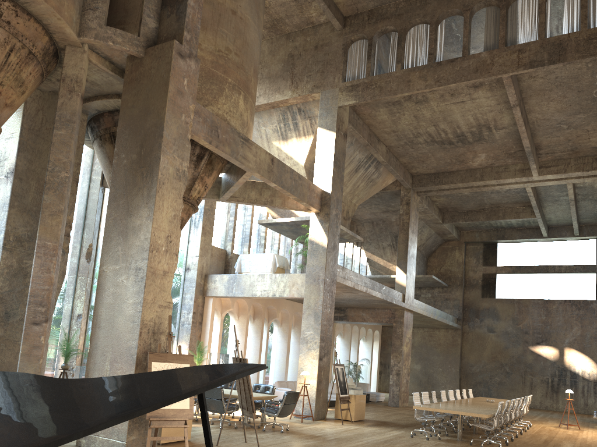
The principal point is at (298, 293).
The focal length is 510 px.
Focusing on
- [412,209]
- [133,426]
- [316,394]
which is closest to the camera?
[133,426]

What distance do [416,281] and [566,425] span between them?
11.5 metres

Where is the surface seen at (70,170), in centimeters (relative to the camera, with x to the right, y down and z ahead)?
(-365, -197, 822)

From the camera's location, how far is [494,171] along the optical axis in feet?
63.4

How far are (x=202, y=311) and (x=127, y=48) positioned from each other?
30.9 ft

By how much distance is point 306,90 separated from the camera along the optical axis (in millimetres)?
15212

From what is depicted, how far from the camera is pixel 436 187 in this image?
2052 centimetres

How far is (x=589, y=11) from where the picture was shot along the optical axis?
11.9 meters

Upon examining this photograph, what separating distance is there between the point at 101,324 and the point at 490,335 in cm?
2376

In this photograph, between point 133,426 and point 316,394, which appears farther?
point 316,394

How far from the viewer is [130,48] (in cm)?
830

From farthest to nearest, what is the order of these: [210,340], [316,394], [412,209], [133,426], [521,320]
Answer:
[521,320], [412,209], [210,340], [316,394], [133,426]

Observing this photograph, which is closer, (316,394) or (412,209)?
(316,394)

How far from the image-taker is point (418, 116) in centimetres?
1594

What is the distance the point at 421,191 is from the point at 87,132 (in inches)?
547

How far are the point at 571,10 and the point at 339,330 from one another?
635 inches

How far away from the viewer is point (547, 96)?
46.7 ft

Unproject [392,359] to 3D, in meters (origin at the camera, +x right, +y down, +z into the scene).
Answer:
(3.72, 2.66, 20.22)

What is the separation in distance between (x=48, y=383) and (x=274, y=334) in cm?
5960

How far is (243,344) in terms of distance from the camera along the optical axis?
59.0 feet

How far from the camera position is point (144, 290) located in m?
7.64

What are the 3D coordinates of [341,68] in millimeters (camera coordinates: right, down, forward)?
(1246, -6429, 14701)

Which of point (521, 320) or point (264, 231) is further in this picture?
point (521, 320)
